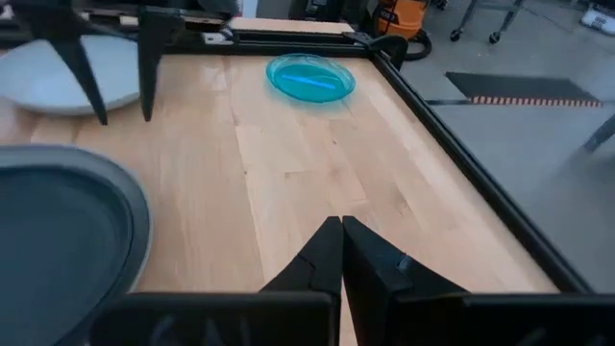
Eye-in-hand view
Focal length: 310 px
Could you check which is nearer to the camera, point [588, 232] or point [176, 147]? Point [176, 147].
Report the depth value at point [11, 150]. Roughly 32.0 centimetres.
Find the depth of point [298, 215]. Roughly 33.9 centimetres.
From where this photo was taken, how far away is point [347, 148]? Roughly 43.4 centimetres.
